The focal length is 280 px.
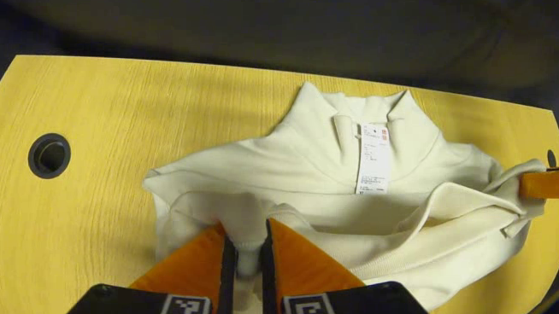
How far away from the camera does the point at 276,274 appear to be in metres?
0.098

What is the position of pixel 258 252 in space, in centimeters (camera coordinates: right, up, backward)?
(-0.9, -5.3, -12.4)

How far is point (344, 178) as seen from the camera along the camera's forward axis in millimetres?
257

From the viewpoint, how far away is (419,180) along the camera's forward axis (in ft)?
0.898

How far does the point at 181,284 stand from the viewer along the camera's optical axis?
87 millimetres

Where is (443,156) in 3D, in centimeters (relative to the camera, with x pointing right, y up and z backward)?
(18.9, -0.8, -27.6)

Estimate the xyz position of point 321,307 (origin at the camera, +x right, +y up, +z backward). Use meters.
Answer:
(0.014, -0.054, -0.073)

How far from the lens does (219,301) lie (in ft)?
0.259

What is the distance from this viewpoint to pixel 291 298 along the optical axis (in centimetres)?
7.8

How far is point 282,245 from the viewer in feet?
0.406

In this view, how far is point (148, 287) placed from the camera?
0.082 meters

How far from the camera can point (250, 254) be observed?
12.3 cm
